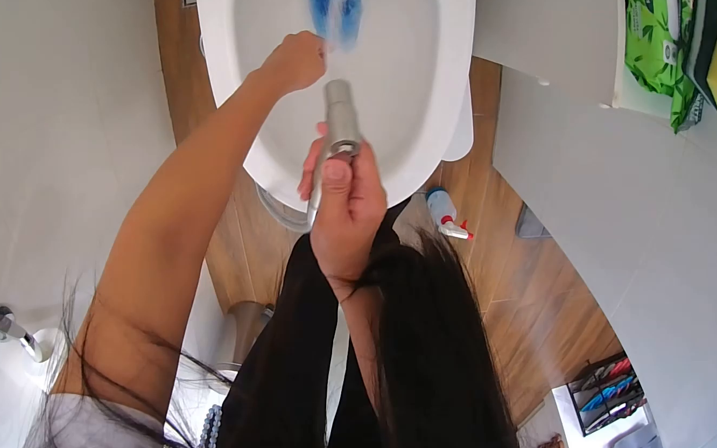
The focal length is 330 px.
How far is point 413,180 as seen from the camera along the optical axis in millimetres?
477

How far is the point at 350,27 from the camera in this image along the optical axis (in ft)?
1.647

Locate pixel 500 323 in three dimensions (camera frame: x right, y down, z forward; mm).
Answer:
(620, 435, 1289)

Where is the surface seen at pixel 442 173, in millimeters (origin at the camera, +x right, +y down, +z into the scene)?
(240, -135, 901)

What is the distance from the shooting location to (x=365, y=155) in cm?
23.9

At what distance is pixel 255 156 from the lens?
1.477ft

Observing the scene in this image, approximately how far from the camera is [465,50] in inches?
14.97

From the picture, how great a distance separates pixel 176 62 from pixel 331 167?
2.355 feet

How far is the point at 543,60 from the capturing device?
23.87 inches

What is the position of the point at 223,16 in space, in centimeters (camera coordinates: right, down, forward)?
(-16.5, -26.5, 33.4)

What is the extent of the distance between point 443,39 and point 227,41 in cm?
28.4

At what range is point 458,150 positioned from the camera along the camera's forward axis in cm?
70.5

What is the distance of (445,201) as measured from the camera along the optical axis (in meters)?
0.902

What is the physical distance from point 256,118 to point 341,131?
0.130 metres

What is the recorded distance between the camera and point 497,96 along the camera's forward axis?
78.7 centimetres

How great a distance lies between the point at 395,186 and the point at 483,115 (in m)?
0.495
